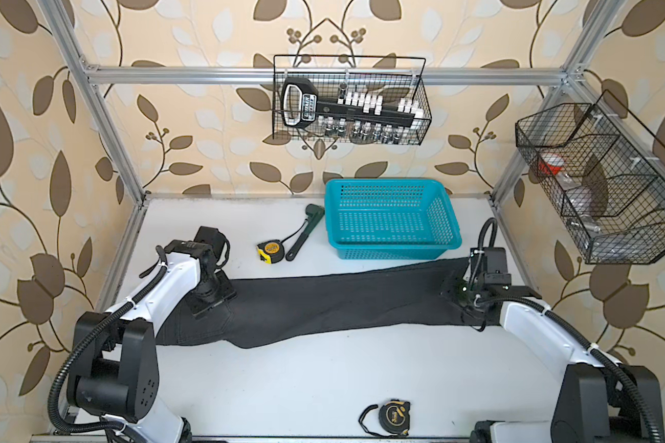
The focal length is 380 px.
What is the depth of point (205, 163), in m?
1.17
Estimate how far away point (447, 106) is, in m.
1.02
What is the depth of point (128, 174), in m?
1.19
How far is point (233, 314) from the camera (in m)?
0.94
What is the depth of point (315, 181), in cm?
122.3
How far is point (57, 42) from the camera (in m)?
0.86
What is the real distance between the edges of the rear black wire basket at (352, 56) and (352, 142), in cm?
21.4
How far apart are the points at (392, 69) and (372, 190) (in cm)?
34.8
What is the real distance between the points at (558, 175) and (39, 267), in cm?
114.1
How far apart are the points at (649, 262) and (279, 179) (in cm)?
90.8
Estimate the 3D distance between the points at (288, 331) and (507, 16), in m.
0.87
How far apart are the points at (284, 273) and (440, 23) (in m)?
0.72
